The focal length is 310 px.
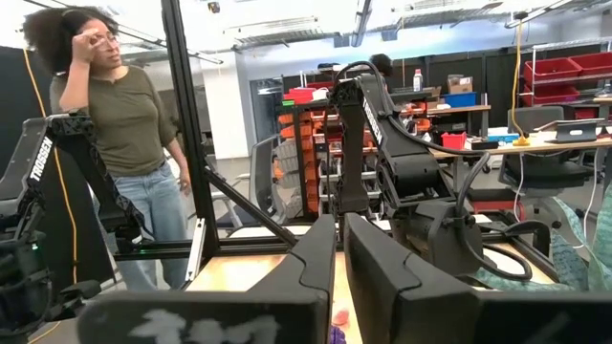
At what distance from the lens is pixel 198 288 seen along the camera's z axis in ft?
2.141

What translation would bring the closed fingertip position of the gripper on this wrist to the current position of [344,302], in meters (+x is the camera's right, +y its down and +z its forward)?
(0.058, 0.218, 0.454)

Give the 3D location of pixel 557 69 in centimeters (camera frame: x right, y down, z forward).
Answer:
(290.9, -121.0, 356.1)

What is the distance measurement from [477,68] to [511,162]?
1650 millimetres

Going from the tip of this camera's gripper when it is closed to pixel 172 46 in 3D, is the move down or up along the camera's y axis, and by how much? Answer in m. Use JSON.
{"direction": "up", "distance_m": 0.306}

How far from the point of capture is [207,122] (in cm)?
491.6

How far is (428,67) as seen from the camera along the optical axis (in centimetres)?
376.4

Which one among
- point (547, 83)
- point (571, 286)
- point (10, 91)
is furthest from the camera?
point (547, 83)

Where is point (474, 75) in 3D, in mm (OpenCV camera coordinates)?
(2016, -1180, 3691)

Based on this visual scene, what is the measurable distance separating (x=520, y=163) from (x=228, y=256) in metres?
2.473

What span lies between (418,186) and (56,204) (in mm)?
2437

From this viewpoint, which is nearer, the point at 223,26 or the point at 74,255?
the point at 74,255

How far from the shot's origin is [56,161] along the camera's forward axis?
204.3cm

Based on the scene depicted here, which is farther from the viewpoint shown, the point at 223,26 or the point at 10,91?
the point at 223,26

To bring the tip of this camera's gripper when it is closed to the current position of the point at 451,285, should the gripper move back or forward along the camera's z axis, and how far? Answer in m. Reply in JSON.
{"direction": "back", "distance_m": 0.051}

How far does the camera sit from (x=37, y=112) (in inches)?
77.80

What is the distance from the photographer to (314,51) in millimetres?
4673

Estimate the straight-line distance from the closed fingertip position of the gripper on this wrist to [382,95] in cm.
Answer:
40.8

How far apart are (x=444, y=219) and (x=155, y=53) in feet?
15.745

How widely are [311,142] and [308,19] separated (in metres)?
2.333

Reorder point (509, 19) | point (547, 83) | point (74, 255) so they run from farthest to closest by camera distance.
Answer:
point (509, 19) → point (547, 83) → point (74, 255)

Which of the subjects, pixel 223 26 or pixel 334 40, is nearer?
pixel 223 26

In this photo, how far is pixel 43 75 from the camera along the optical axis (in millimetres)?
2026

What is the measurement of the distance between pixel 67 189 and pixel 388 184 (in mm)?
2440

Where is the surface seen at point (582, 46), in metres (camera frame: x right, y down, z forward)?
(3.323, -1.529, 3.694)

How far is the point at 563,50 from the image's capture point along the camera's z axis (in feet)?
12.346

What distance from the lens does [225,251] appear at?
78.5cm
